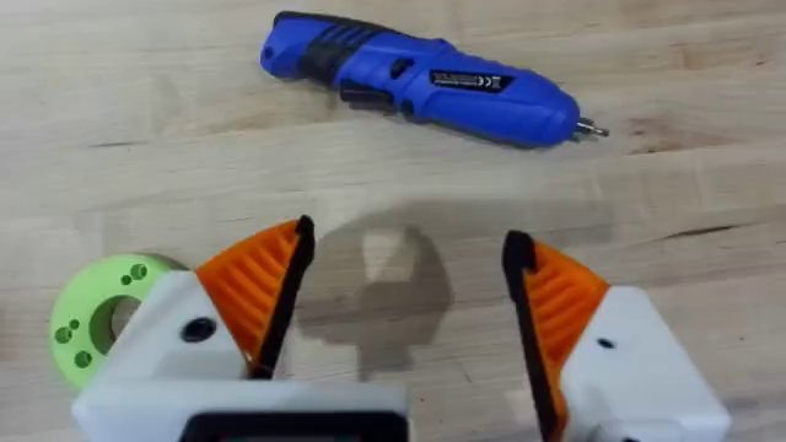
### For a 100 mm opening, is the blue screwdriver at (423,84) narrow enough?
Yep

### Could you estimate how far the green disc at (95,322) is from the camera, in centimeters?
27.6

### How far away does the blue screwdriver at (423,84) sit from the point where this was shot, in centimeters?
27.5

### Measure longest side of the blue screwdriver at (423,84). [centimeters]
20.4

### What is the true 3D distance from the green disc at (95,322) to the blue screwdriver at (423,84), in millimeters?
249

